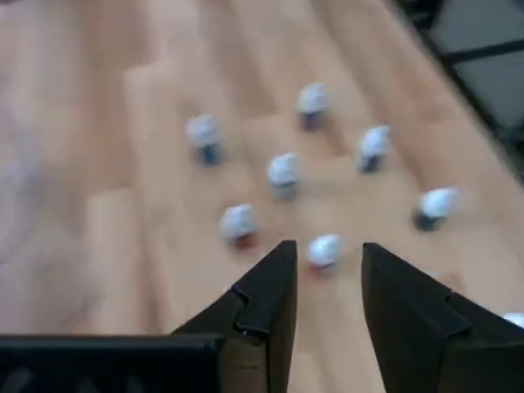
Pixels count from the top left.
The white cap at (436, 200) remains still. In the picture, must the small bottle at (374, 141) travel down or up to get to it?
down

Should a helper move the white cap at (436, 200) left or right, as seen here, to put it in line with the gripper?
left

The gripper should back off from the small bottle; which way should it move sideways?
left

